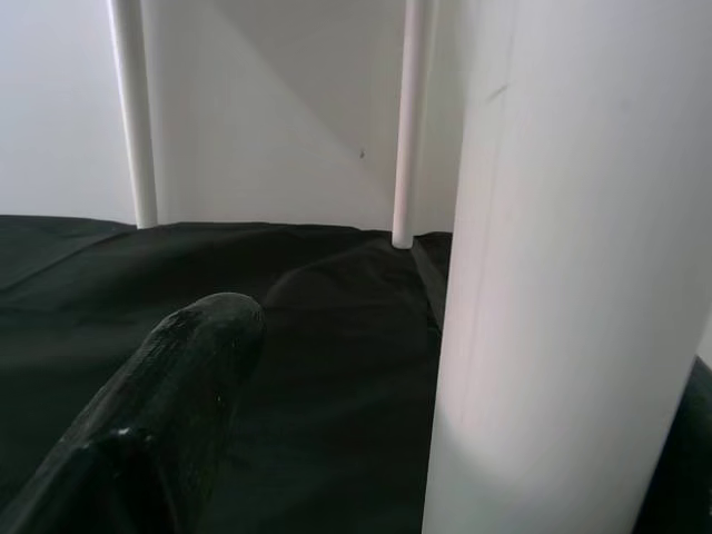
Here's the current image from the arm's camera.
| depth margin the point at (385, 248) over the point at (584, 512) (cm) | 45.2 |
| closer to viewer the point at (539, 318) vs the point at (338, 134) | point at (539, 318) |
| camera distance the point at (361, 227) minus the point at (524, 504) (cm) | 56.2 |
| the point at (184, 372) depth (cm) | 6.7 |
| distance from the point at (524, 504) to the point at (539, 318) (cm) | 2.8 |
